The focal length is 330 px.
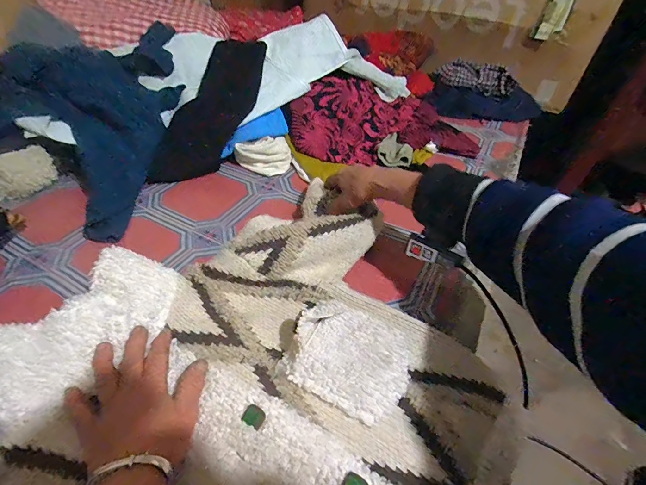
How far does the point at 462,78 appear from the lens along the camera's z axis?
0.997 meters

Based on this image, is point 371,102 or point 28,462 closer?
point 28,462

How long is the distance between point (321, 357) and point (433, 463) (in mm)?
141

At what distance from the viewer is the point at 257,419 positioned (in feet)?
1.024

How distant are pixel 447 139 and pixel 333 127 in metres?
0.276

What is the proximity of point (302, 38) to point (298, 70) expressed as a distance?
0.277 ft

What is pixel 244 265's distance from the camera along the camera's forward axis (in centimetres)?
41.7

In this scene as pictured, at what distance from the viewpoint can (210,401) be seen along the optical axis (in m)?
0.328

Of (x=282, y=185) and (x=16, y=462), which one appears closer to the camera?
(x=16, y=462)

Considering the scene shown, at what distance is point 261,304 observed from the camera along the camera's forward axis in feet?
1.383

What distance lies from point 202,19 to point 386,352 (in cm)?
104.3

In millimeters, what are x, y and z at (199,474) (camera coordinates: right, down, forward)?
(-105, 196, 282)

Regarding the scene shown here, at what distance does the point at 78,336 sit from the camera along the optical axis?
13.91 inches

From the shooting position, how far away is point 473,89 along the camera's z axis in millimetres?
991

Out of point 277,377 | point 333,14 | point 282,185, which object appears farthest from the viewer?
point 333,14

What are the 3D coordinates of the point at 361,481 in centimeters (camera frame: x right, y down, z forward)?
(3.2, 19.9, 27.8)

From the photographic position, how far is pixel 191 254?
503 mm

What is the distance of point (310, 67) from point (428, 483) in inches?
29.56

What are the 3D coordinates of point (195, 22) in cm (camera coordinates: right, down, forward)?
(-35.7, -61.3, 93.2)

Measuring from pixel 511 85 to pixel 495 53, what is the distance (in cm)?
20.2

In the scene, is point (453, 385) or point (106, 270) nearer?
point (453, 385)

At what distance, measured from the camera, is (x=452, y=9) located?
0.975 meters

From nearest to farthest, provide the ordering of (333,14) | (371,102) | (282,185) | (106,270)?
(106,270)
(282,185)
(371,102)
(333,14)
